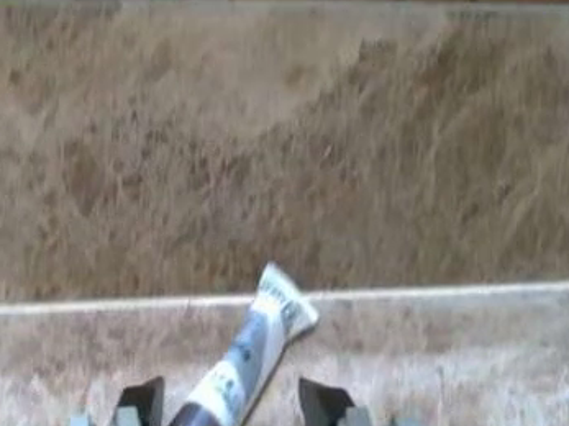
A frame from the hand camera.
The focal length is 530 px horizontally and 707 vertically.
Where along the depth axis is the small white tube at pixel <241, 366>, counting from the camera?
0.219 m
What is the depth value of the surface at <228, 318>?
0.285 m
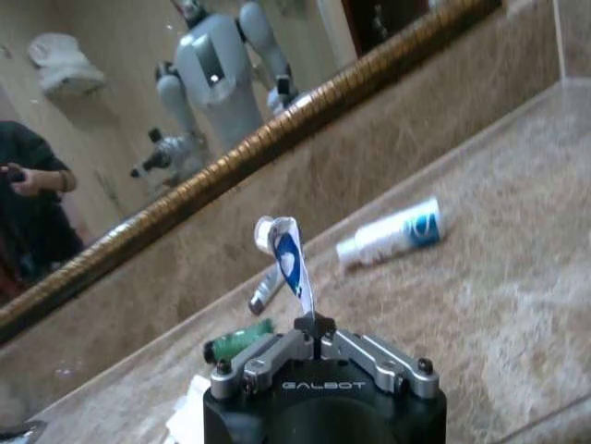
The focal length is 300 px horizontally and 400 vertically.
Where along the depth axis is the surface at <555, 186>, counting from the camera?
0.343 m
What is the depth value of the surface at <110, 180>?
2.159 m
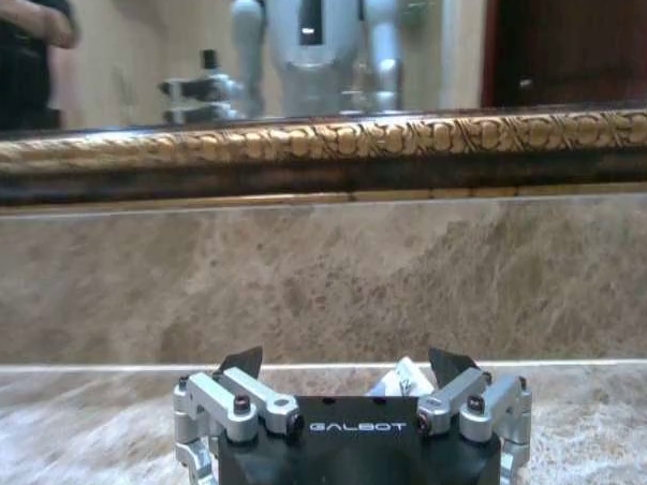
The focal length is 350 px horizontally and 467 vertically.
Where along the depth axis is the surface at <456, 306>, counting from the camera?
0.324 m
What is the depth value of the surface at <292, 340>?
0.342 m
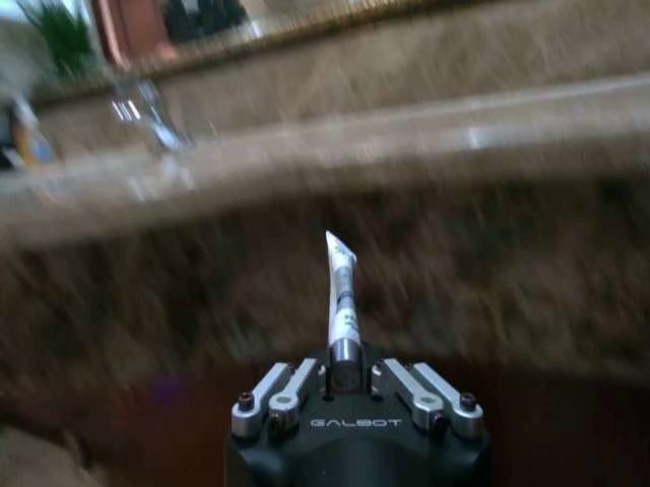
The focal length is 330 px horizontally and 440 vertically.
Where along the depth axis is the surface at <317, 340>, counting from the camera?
0.443 m
